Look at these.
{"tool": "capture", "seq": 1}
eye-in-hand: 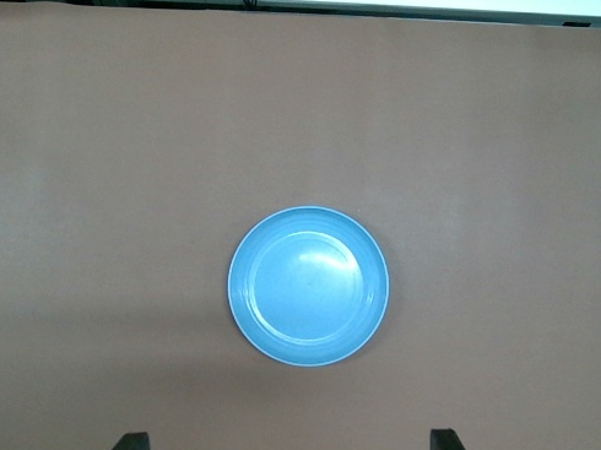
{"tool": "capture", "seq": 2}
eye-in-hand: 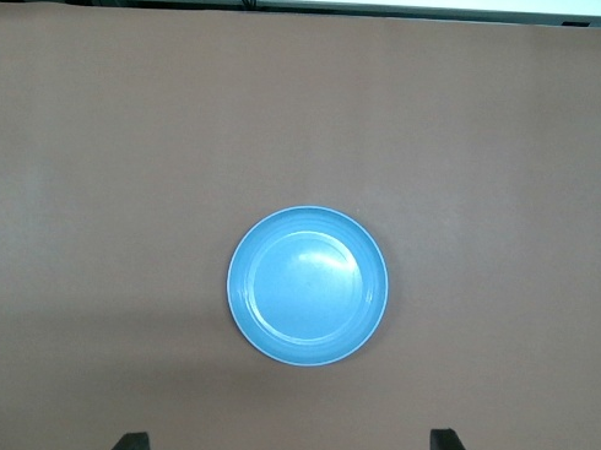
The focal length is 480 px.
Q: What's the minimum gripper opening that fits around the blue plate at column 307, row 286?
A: 19.8 centimetres
